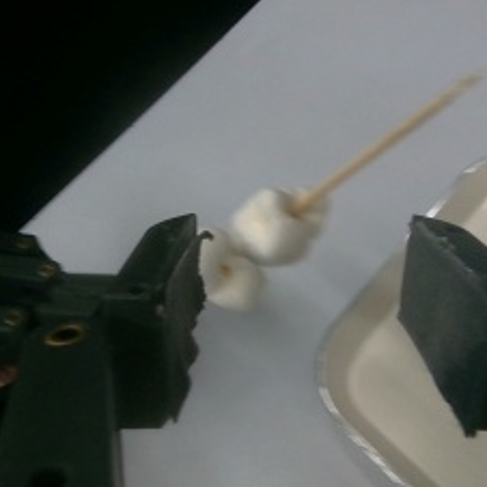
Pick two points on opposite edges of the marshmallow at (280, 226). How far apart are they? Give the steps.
Physical size ~ 1.8 cm
Opposite edges: (280, 190), (280, 263)
Size in the image = 263 - 190 = 73 px
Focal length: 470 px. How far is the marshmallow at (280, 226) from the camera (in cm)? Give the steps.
Depth = focal length * physical size / size in the image = 470 * 1.8 / 73 = 11.6 cm
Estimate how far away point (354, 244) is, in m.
0.250
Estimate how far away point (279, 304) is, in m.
0.252
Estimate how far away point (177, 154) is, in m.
0.385
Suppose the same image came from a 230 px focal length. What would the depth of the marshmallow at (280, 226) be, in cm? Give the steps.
Depth = focal length * physical size / size in the image = 230 * 1.8 / 73 = 5.7 cm
